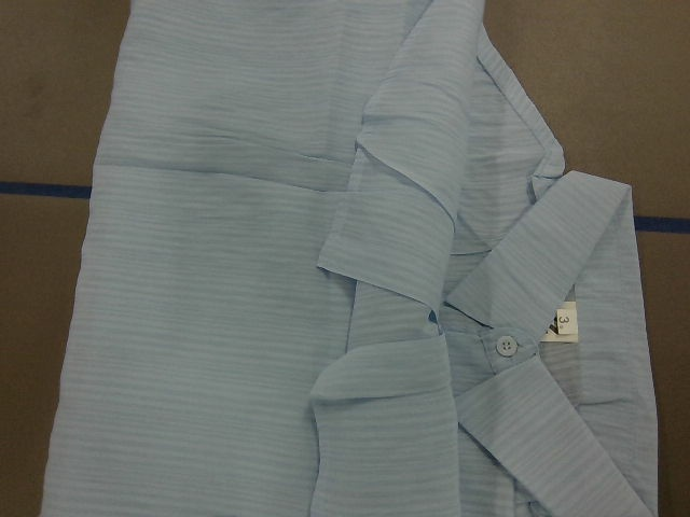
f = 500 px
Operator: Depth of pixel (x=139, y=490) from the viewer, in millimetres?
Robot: Approximately 304 mm.
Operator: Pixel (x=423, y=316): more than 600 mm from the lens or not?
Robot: Nope.
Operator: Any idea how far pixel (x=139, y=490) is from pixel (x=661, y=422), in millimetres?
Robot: Approximately 313 mm.
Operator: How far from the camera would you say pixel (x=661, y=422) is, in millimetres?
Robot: Approximately 288 mm.
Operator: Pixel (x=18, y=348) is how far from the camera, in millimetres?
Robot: Approximately 343 mm.
